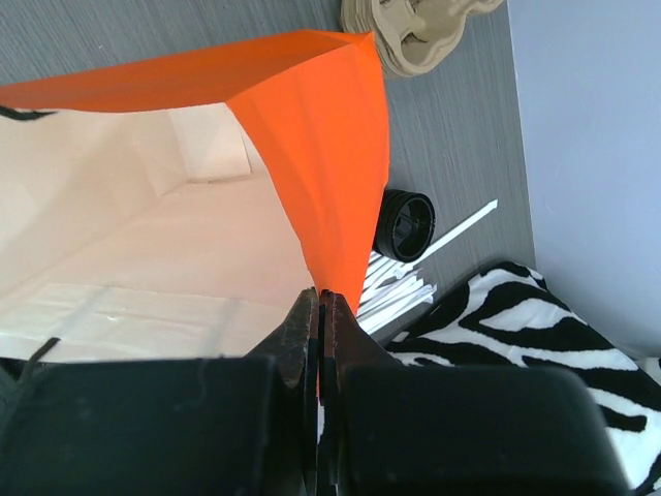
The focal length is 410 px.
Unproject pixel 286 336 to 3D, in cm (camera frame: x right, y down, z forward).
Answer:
(-1.1, 2.1, 9.5)

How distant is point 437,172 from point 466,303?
0.210 meters

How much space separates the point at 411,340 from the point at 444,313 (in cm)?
7.4

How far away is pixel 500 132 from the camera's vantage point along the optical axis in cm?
63.3

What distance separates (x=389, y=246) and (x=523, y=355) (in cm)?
24.5

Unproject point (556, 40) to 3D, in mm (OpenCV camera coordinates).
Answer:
(306, -282, 546)

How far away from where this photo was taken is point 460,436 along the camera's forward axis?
0.031 meters

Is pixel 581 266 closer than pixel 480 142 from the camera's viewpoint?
No

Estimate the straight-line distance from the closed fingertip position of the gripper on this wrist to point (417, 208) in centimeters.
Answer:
40.0

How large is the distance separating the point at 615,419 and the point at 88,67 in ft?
2.267

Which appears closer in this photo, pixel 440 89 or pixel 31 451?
pixel 31 451

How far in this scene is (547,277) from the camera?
2.512ft

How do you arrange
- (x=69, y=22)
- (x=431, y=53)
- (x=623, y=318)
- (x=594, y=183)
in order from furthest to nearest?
(x=623, y=318) > (x=594, y=183) > (x=431, y=53) > (x=69, y=22)

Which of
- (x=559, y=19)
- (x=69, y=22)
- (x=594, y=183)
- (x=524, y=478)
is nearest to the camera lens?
(x=524, y=478)

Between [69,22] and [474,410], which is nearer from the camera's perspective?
[474,410]

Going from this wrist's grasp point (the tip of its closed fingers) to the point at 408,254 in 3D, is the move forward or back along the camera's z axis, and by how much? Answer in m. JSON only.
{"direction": "forward", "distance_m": 0.375}

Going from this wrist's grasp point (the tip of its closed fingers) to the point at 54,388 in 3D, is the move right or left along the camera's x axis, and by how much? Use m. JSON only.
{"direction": "left", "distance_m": 0.020}

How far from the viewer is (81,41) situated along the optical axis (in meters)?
0.350

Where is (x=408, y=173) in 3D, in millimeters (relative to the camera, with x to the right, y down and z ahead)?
(106, -104, 563)

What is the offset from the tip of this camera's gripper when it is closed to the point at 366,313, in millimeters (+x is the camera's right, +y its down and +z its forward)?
(52, 76, 430)

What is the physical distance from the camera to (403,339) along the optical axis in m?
0.621

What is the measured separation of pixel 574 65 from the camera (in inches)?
21.36

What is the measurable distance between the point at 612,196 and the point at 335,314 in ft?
2.075

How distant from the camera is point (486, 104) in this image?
604 millimetres

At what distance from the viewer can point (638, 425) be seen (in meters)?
0.495

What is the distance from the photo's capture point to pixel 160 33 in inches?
14.83

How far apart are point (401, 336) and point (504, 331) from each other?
0.150m
